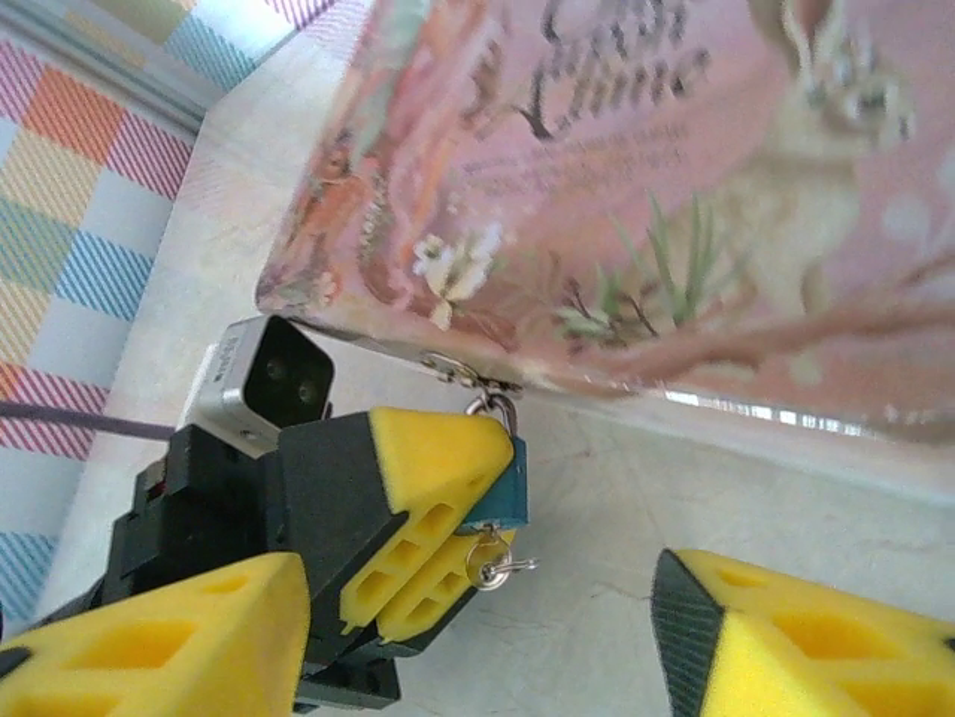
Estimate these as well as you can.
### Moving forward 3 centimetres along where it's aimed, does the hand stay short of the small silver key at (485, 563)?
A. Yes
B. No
A.

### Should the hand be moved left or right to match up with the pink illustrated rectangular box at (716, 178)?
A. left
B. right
B.

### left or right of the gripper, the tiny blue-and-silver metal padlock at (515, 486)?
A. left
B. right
B.

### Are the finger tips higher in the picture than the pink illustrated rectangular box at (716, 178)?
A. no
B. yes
A.

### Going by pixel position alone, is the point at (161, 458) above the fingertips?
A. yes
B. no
A.

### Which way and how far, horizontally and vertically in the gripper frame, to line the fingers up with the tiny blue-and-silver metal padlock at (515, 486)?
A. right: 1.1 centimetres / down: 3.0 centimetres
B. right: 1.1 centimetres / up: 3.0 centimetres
A.

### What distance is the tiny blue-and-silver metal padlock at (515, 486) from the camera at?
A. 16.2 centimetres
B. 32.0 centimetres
A.

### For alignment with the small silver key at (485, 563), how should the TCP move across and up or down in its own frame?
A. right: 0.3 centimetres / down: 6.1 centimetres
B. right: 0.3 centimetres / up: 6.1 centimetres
A.

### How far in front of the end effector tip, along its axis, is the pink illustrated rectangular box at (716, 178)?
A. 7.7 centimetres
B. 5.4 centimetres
B.

